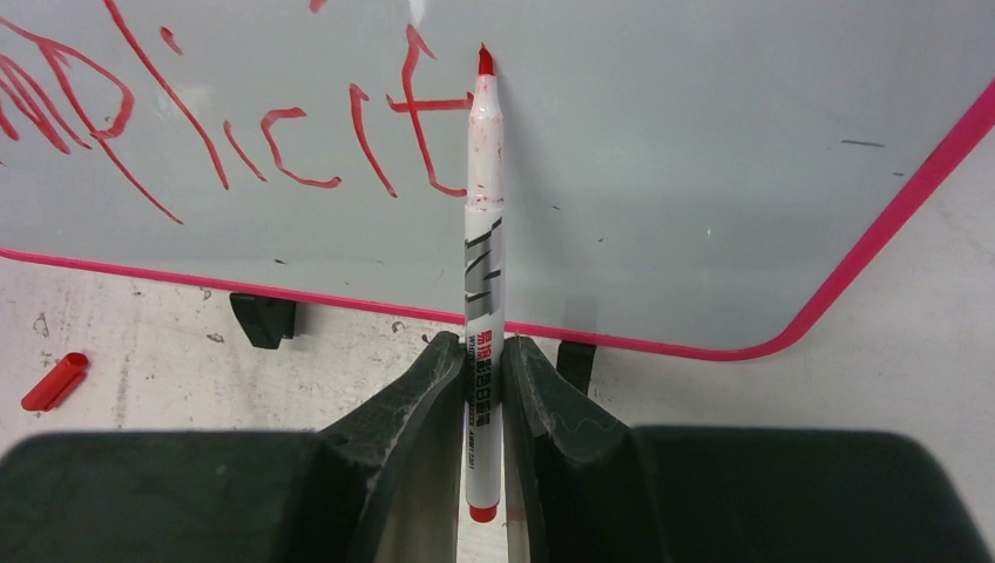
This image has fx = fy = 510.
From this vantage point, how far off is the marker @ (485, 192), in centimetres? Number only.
11.9
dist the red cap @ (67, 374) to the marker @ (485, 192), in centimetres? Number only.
28.9
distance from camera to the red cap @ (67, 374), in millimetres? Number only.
276
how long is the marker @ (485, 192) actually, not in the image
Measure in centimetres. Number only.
11.8
